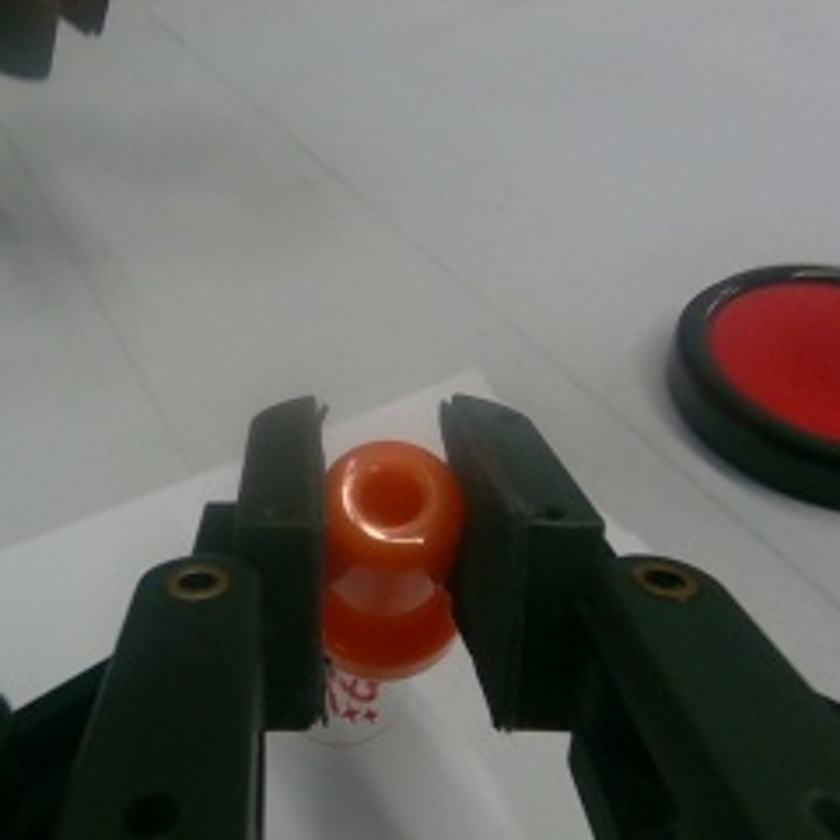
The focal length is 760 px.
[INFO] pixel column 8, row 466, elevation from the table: 0 inches
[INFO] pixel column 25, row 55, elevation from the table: 3 inches
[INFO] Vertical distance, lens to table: 5 inches
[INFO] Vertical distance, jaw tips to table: 2 inches
